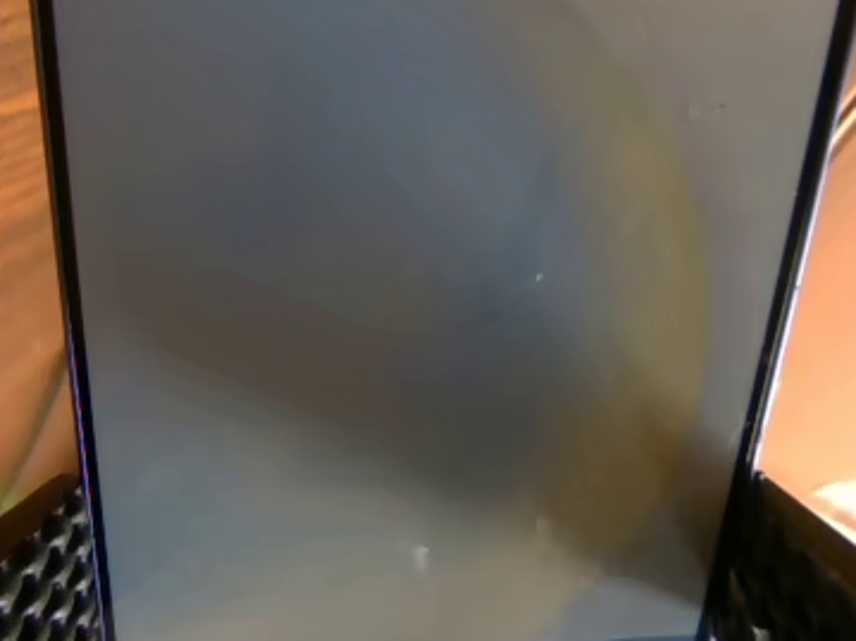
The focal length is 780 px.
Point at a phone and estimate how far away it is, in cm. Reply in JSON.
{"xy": [444, 41], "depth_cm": 7.5}
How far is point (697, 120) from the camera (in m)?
0.077
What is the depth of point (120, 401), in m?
0.085
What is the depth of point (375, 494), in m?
0.088
